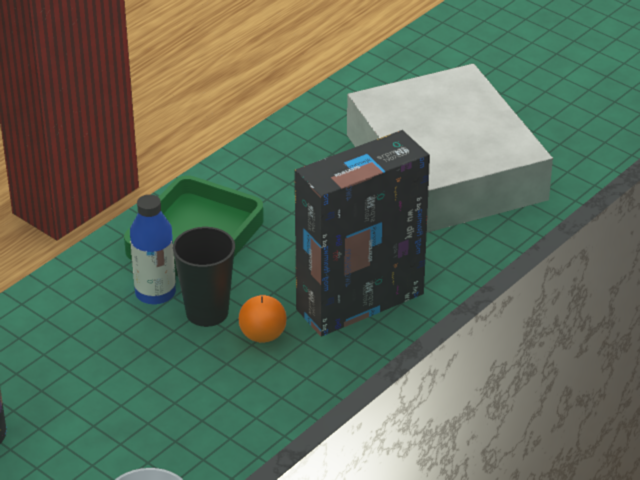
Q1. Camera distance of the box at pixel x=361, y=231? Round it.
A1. 2.4 metres

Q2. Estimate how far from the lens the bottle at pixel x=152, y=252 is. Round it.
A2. 2.4 metres

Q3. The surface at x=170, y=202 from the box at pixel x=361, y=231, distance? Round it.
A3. 0.4 metres

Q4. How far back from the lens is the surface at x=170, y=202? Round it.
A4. 2.7 metres

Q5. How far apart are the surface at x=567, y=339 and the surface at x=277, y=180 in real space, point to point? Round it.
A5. 0.9 metres

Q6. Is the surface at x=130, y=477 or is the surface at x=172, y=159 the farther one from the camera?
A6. The surface at x=172, y=159

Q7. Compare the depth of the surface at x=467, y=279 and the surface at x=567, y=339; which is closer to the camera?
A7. The surface at x=567, y=339

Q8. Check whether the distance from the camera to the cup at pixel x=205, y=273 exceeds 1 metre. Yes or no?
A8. Yes

